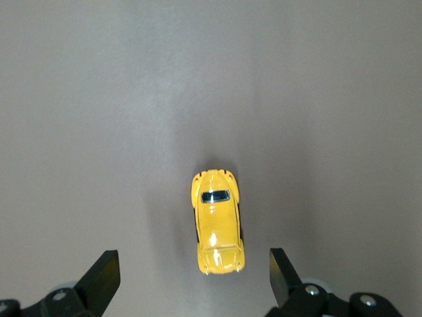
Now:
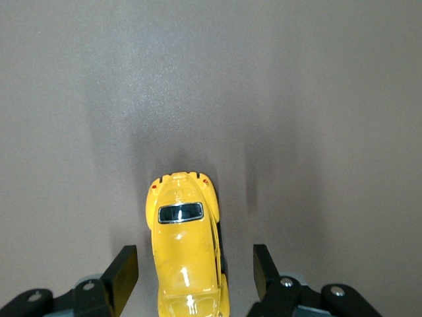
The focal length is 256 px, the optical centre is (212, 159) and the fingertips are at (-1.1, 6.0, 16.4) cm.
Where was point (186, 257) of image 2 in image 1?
[217, 225]
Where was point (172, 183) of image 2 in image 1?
[208, 177]
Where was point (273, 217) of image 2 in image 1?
[276, 200]
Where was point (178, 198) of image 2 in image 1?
[212, 187]
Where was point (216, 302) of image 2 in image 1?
[236, 255]
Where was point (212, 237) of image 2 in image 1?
[235, 213]
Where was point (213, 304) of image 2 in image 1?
[234, 256]
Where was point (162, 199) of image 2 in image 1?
[202, 187]
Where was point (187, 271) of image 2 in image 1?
[217, 234]
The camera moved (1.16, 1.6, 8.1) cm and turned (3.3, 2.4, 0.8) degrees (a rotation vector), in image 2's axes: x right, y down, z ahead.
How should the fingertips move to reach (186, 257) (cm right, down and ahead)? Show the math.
Match in image 1: (217, 225)
Lens distortion: small
Without the rotation = (217, 225) rotated by (-3.3, -2.4, -0.8) degrees = (207, 241)
Disparity in x = 207 - 186 = 21 px
Pixels from centre = 207 - 212 = -5 px
Depth = (focal length * move right - pixels from centre * move ahead) / disparity = (256 * 1.16 - (-5) * 8.1) / 21 = (296.96 - (-40.5)) / 21 = 337.46 / 21 = 16.1 cm
Right of the camera = (x - centre x) * depth / focal length = (186 - 212) * 16.1 / 256 = -1.6 cm
Down from the camera = (y - centre y) * depth / focal length = (257 - 159) * 16.1 / 256 = 6.2 cm
From the fingertips = (right, down, depth) - fingertips = (-1.6, 6.2, 16.1) - (-1.1, 6.0, 16.4) = (-0.5, 0.2, -0.3) cm
Would the fingertips close on that exact spot? yes
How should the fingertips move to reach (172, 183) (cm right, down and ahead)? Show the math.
Match in image 1: (208, 177)
Lens distortion: small
Without the rotation = (208, 177) rotated by (-3.3, -2.4, -0.8) degrees = (198, 192)
Disparity in x = 198 - 172 = 26 px
Pixels from centre = 198 - 212 = -14 px
Depth = (focal length * move right - pixels from centre * move ahead) / disparity = (256 * 1.16 - (-14) * 8.1) / 26 = (296.96 - (-113.4)) / 26 = 410.36 / 26 = 15.8 cm
Right of the camera = (x - centre x) * depth / focal length = (172 - 212) * 15.8 / 256 = -2.5 cm
Down from the camera = (y - centre y) * depth / focal length = (183 - 159) * 15.8 / 256 = 1.5 cm
From the fingertips = (right, down, depth) - fingertips = (-2.5, 1.5, 15.8) - (-1.1, 6.0, 16.4) = (-1.4, -4.5, -0.6) cm
Would the fingertips close on that exact spot? no
